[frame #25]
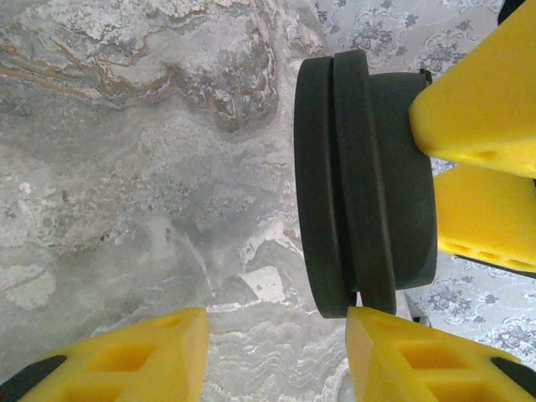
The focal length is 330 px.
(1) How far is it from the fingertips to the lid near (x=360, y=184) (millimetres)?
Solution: 46 mm
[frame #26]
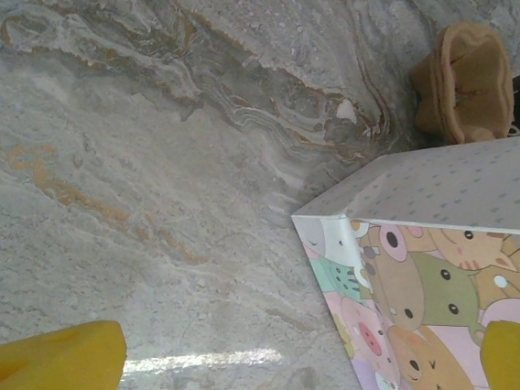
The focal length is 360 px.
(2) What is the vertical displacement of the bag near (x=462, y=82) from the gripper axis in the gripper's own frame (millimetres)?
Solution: up 30 mm
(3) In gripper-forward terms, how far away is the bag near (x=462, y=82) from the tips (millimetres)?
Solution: 303 mm
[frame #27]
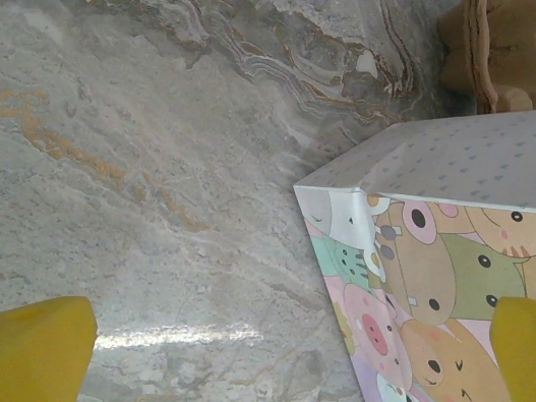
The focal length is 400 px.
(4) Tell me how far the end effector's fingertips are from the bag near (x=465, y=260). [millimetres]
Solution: 100 mm
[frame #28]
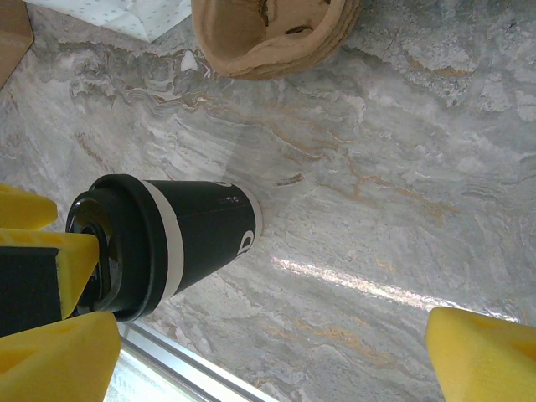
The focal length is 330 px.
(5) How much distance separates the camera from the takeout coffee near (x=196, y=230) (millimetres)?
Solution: 196 mm
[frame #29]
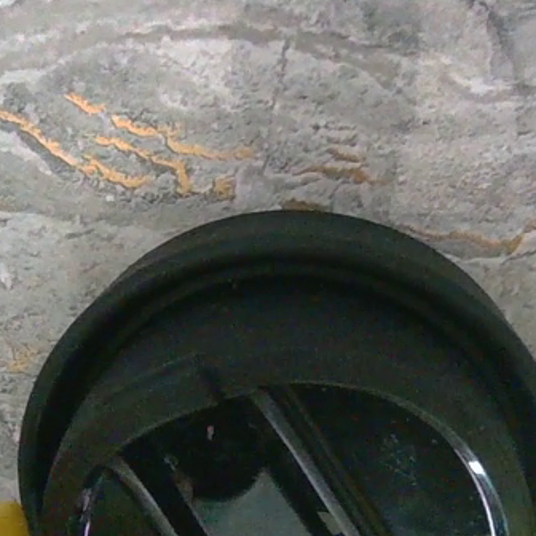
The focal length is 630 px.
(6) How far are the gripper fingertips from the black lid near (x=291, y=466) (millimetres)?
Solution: 17 mm
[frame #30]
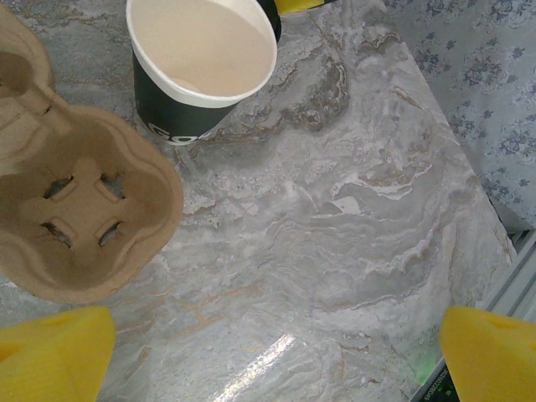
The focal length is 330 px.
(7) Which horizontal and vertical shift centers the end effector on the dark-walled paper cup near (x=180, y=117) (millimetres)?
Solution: left 61 mm and up 30 mm
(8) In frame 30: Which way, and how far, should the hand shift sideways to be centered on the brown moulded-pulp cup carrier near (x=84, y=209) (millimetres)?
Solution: left 133 mm
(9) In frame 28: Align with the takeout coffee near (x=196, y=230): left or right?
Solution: left
